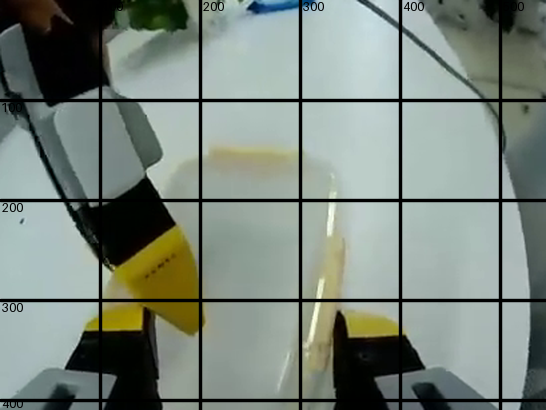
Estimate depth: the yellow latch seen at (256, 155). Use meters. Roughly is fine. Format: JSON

{"estimate_m": 0.28}

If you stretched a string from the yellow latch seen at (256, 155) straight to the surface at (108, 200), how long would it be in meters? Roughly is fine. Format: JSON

{"estimate_m": 0.21}

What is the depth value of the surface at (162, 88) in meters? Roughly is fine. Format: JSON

{"estimate_m": 0.43}

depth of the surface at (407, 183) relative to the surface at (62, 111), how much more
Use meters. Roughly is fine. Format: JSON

{"estimate_m": 0.17}

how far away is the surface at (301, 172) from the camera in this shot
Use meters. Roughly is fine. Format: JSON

{"estimate_m": 0.26}

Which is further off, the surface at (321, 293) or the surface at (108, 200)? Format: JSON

{"estimate": "surface at (321, 293)"}

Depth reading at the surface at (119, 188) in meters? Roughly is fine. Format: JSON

{"estimate_m": 0.07}

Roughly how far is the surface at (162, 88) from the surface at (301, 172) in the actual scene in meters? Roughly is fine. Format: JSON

{"estimate_m": 0.33}

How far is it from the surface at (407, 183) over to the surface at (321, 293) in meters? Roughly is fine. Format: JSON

{"estimate_m": 0.12}

